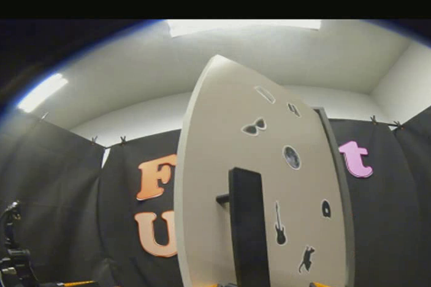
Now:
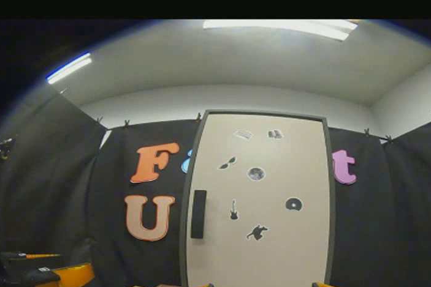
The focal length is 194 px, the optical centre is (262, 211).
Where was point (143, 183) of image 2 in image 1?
[149, 199]
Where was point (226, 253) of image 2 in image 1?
out of view
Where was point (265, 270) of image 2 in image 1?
out of view
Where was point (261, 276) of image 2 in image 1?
out of view
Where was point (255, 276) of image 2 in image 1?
out of view
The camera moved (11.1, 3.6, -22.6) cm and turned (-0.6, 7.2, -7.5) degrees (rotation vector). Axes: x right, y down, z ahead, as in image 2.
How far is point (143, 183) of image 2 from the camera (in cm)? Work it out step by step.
In image 1: (149, 199)
Lens distortion: too large to triangulate
Estimated depth ≈ 91.2 cm
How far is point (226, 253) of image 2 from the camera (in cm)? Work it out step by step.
In image 1: out of view, so can't triangulate
Estimated depth ≈ 44.4 cm
